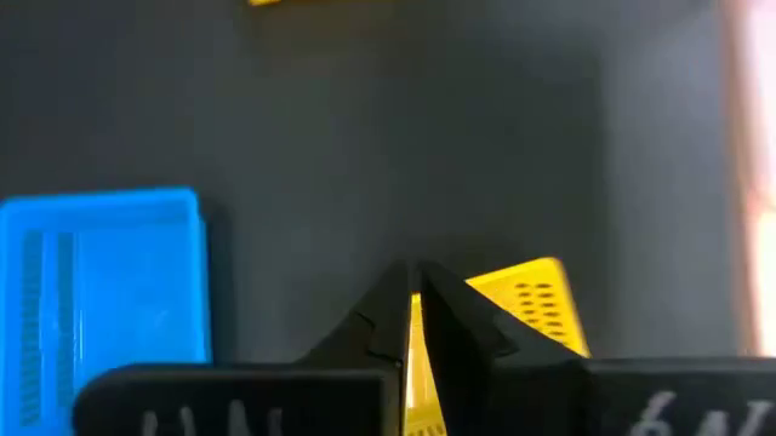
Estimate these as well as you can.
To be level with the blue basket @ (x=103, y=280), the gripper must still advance 6.3 inches.
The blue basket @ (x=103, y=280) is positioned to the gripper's left.
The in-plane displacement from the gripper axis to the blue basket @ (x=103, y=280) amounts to 8.7 inches to the left and 3.5 inches down.
